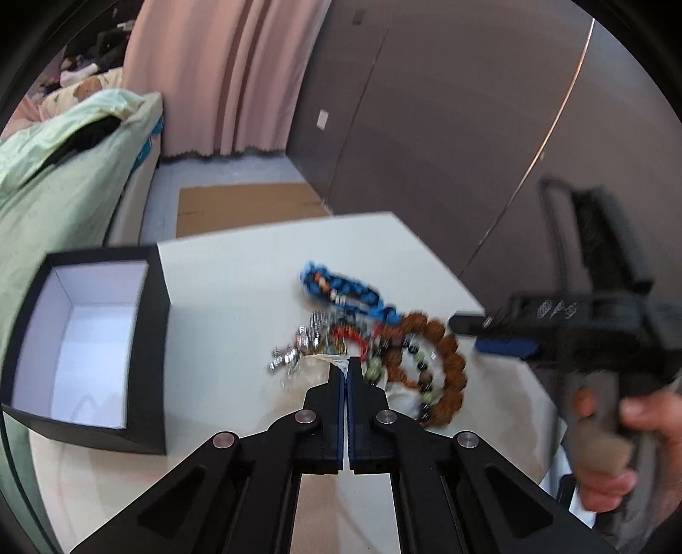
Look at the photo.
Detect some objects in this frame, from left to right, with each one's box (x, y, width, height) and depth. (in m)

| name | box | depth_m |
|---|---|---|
| brown cardboard sheet | [176, 183, 153, 55] | 0.944 |
| red bracelet | [332, 326, 37, 35] | 0.192 |
| brown bead bracelet | [379, 312, 88, 115] | 0.163 |

